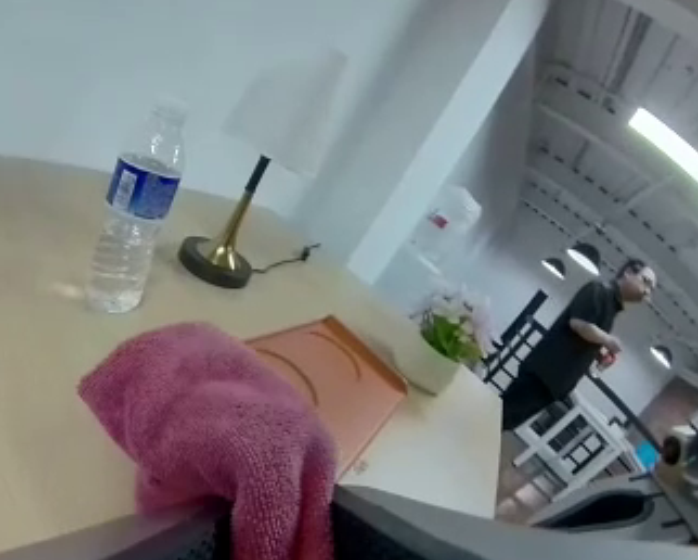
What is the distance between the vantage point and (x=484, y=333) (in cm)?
57.2

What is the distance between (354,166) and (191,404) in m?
1.436

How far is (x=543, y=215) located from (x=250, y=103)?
19.369 feet

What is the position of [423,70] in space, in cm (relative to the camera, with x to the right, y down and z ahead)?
(33.7, -87.4, 130.4)

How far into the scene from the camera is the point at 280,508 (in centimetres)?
7.8

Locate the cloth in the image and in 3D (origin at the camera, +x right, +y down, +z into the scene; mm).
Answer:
(241, 495), at (-29, 62, 78)

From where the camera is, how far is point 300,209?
4.461ft

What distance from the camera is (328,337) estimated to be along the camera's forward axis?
390mm

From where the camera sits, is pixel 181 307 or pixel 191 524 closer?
pixel 191 524

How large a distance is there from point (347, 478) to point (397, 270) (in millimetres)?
1788

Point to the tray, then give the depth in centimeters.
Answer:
[328, 370], 32.9 centimeters

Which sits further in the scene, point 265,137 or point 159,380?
point 265,137

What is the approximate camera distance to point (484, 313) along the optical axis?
57.6cm

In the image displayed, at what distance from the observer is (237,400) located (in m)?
0.096

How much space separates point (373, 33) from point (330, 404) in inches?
51.15

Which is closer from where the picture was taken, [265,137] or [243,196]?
[265,137]

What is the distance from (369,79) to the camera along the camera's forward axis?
1227 millimetres

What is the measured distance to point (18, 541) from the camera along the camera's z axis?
8.7cm

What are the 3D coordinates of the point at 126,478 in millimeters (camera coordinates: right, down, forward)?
(-152, 139, 168)
